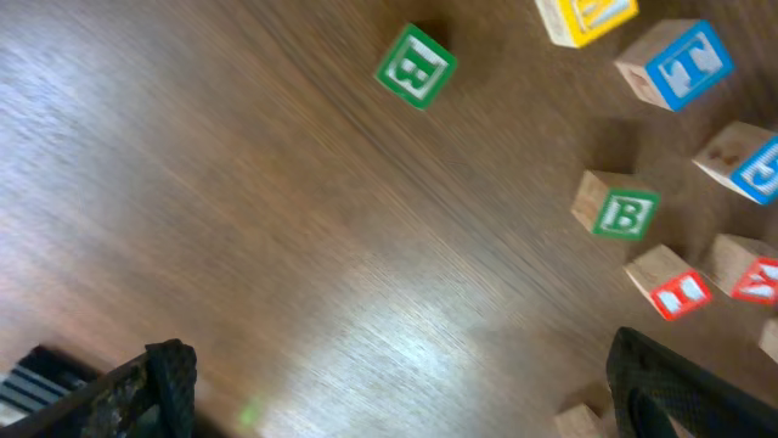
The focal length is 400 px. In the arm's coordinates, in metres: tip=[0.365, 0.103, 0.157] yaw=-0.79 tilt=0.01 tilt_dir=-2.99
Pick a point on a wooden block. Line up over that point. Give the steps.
Wooden block: pixel (676, 61)
Spot straight below the gripper: (390, 155)
Error right in the image: about 0.134 m
Error up in the image: about 0.059 m
Image right, in the arm's axes = (cos(yaw), sin(yaw)) = (cos(-0.79), sin(-0.79)) = (0.704, -0.710)
Image up, in the arm's axes = (-sin(yaw), cos(yaw)) = (0.710, 0.704)
Move = error right * image right + error up * image up = 0.134 * (0.704, -0.710) + 0.059 * (0.710, 0.704) = (0.136, -0.054) m
Target = tip + move = (0.365, 0.103) + (0.136, -0.054) = (0.501, 0.049) m
Length of the move = sqrt(0.136^2 + (-0.054)^2) = 0.146 m
Already lined up (within 0.02 m)? 0.146 >= 0.02, so no
